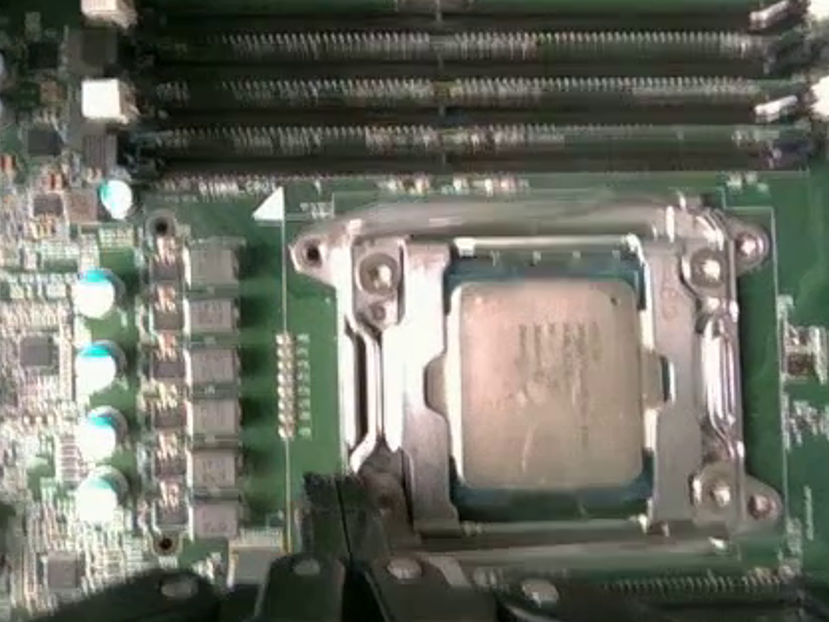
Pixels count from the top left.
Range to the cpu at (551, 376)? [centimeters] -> Approximately 16 cm
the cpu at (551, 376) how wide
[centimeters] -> Approximately 4 cm
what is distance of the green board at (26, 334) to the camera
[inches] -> Approximately 7 in
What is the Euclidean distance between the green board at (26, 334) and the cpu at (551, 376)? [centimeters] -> Approximately 11 cm
